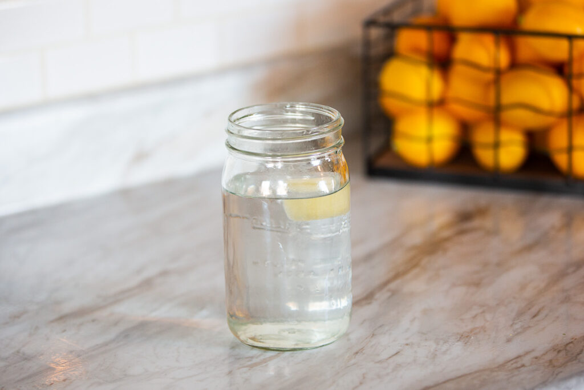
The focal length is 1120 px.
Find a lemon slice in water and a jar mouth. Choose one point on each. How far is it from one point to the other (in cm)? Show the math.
Lemon slice in water: pixel (316, 201), depth ~ 81.8 cm
Jar mouth: pixel (284, 129), depth ~ 86.4 cm
Offset across the image ~ 6.0 cm
Depth offset = 86.4 - 81.8 = 4.6 cm
Straight-line distance = sqrt(offset across the image**2 + depth offset**2) = sqrt(6.0**2 + 4.6**2) = 7.6 cm
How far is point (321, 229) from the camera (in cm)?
82.9
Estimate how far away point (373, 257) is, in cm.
100.8
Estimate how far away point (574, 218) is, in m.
1.09
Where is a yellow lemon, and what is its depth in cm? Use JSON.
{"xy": [532, 98], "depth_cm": 112.7}
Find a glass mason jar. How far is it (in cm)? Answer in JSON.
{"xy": [286, 225], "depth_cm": 81.9}
